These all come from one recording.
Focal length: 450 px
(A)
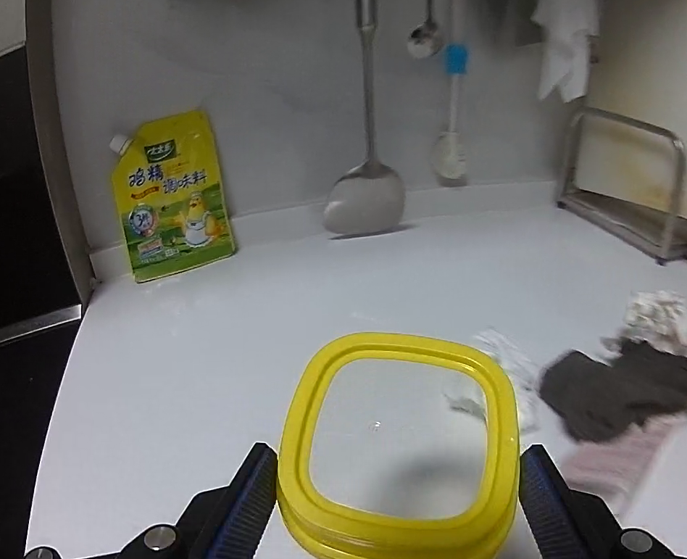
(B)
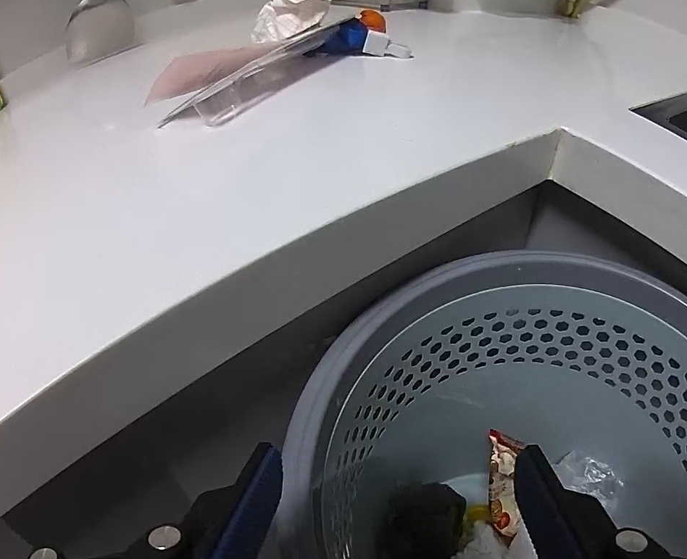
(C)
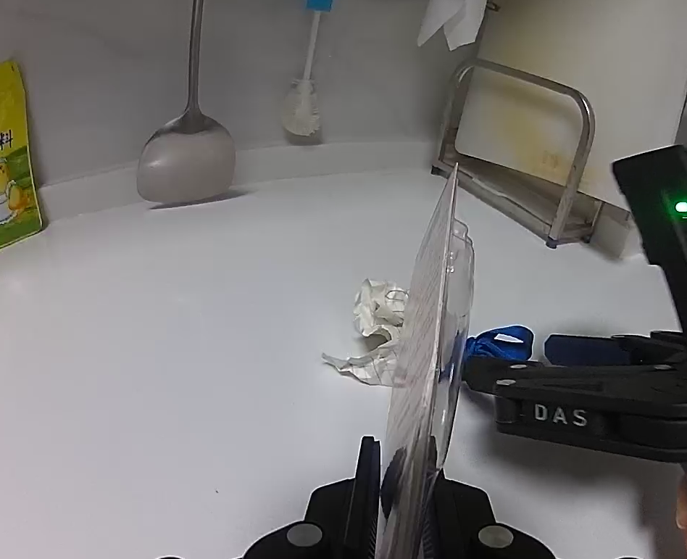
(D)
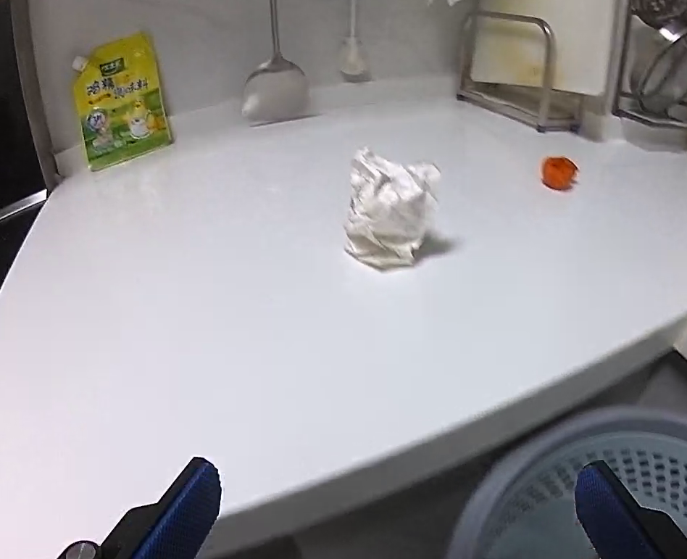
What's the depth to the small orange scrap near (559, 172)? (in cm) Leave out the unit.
38.3
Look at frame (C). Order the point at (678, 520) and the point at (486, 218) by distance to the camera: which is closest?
point at (678, 520)
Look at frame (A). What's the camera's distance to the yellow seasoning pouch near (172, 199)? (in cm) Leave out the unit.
47.8
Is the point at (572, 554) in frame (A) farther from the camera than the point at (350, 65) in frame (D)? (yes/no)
No.
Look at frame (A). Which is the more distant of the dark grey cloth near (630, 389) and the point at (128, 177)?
point at (128, 177)
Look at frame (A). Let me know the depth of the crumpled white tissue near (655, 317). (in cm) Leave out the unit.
25.8
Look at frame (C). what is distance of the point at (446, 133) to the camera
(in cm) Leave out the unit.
56.0
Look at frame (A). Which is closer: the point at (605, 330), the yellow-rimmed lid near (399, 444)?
yellow-rimmed lid near (399, 444)
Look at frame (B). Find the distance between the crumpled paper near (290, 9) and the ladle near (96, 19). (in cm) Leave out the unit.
32.6
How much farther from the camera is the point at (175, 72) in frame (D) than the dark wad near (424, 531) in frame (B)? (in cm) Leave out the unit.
26.5
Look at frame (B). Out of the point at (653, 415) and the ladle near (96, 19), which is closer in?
point at (653, 415)
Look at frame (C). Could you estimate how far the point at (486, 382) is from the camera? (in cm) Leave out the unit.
19.9
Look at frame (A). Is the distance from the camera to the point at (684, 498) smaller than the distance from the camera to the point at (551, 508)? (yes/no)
No.
